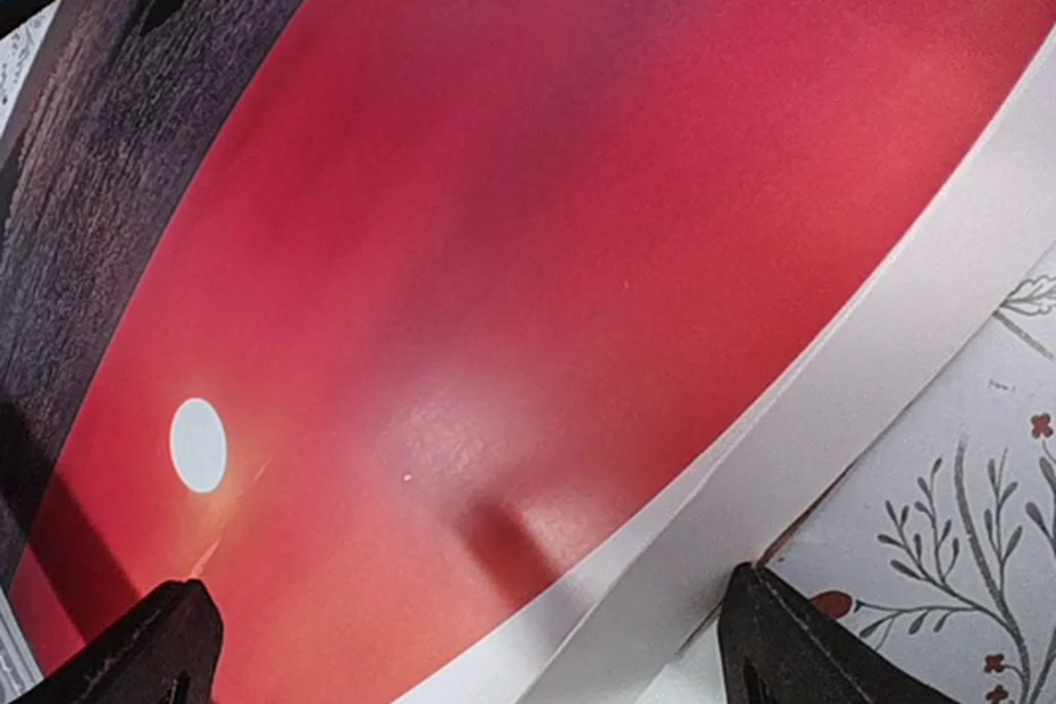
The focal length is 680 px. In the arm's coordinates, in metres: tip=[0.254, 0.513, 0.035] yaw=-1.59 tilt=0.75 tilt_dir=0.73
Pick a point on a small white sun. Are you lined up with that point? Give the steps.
Small white sun: pixel (200, 445)
Where the gripper would land if it went straight down: (531, 576)
Offset right in the picture ≈ -0.093 m
Offset up in the picture ≈ 0.016 m
Picture right, in the arm's axes = (cos(yaw), sin(yaw)) = (cos(-1.59), sin(-1.59)) = (-0.019, -1.000)
Picture up, in the arm's axes = (-sin(yaw), cos(yaw)) = (1.000, -0.019)
Move = offset right × picture right + offset up × picture up = -0.093 × (-0.019, -1.000) + 0.016 × (1.000, -0.019) = (0.018, 0.093) m
Target = tip + move = (0.254, 0.513) + (0.018, 0.093) = (0.272, 0.606) m
Length of the move = √(0.018² + 0.093²) = 0.095 m
Lined up (within 0.02 m)? 0.095 ≥ 0.02, so no
